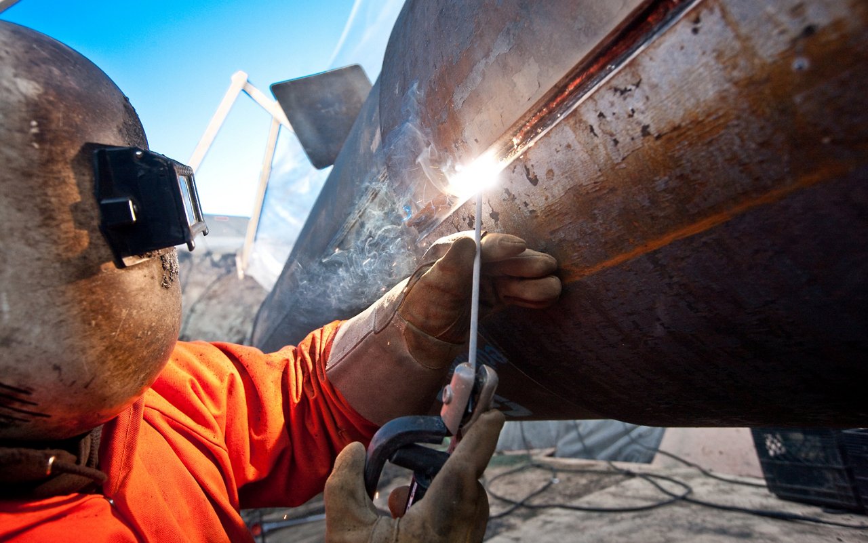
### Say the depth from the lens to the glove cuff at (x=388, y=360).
55.8 cm

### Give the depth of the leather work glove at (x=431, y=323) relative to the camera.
51.3 cm

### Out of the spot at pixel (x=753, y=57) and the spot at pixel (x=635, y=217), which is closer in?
the spot at pixel (x=753, y=57)

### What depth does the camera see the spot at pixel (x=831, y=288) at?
31.7 cm

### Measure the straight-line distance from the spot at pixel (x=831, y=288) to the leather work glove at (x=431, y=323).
32.1 cm

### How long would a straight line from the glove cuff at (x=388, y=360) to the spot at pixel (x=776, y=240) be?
37.6 cm

